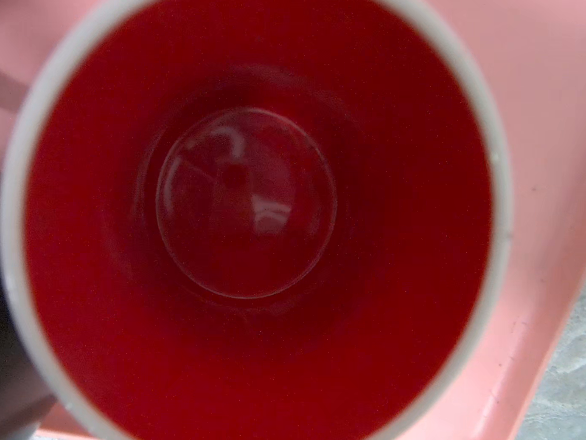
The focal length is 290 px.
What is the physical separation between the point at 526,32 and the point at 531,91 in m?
0.024

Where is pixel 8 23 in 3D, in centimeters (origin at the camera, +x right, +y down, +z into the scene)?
(-10.4, -6.7, 9.6)

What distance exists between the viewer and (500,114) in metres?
0.145

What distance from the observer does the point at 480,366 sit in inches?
6.53

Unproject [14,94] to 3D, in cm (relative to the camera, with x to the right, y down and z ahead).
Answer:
(-10.6, -4.5, 9.9)

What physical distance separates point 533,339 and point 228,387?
6.83 inches

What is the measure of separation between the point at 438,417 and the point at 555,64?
173 mm

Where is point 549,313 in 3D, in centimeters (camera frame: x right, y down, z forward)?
(13.1, 4.5, 16.3)

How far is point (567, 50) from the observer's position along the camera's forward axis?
147mm

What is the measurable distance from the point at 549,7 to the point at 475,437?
0.204m

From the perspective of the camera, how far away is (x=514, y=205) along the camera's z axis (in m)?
0.155

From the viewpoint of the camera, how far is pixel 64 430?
0.113 m

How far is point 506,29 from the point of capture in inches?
5.48

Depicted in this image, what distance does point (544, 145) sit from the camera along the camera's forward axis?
0.153 m

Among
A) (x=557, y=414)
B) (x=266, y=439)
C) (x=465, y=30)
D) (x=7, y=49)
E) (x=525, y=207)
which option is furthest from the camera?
(x=557, y=414)

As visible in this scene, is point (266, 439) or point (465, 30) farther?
point (465, 30)

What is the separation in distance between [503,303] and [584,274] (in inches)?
1.43

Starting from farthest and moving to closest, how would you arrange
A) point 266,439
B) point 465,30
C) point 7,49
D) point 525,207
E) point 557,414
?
1. point 557,414
2. point 525,207
3. point 465,30
4. point 7,49
5. point 266,439

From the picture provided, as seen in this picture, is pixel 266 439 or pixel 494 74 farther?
pixel 494 74

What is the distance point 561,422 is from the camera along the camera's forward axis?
0.190 m

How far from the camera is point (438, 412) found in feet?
0.541

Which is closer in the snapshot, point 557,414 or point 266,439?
point 266,439

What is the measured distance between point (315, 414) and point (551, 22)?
181 mm
